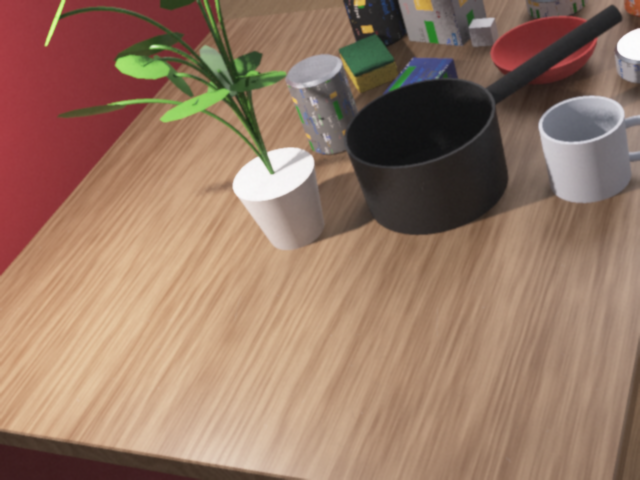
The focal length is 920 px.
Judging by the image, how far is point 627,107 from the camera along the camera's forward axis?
1069 mm

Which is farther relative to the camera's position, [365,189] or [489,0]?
[489,0]

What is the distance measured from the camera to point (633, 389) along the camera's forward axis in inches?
30.50

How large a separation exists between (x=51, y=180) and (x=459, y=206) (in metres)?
0.61

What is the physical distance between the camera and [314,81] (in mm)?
1118

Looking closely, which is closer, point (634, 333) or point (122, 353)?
point (634, 333)

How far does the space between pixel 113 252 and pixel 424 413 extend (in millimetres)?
521

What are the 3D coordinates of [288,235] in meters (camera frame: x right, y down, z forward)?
(-0.036, -0.005, 1.039)

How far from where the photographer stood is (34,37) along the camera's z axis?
4.108ft

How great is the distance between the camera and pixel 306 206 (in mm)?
1022

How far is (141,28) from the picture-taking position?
145.1cm

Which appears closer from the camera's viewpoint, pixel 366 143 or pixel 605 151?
pixel 605 151

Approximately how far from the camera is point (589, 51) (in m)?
1.12

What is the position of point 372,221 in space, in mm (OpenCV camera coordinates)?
(60, -21, 1052)

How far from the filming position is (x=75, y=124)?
1325mm

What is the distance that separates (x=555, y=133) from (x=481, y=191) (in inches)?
4.12

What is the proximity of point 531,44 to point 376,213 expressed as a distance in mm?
366

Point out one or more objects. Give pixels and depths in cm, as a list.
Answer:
- sponge (368, 63): 127.6 cm
- bowl (535, 41): 121.5 cm
